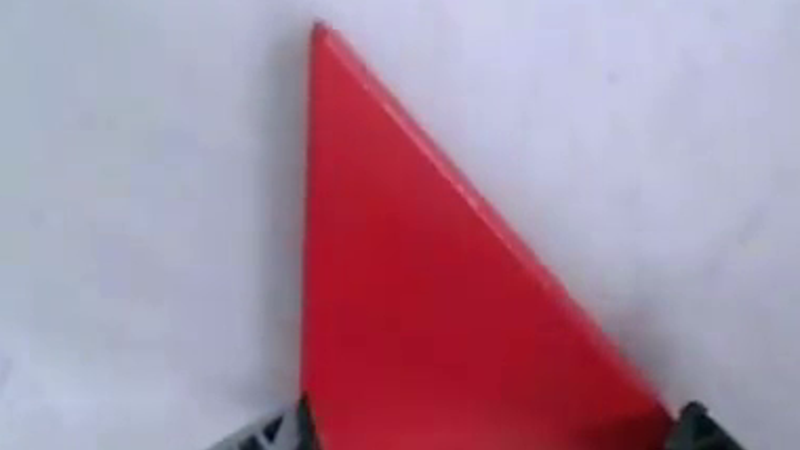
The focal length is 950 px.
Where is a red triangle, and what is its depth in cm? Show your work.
Location: (476, 406)
Endpoints: (303, 363), (634, 373)
Apparent size = √((634 − 303)² + (373 − 363)²) = 331 px
Actual size ≈ 4.1 cm
Distance = focal length × actual size / apparent size = 950 × 4.1 / 331 = 11.8 cm
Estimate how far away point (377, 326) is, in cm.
11.6
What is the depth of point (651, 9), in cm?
10.9
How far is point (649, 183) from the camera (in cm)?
11.6
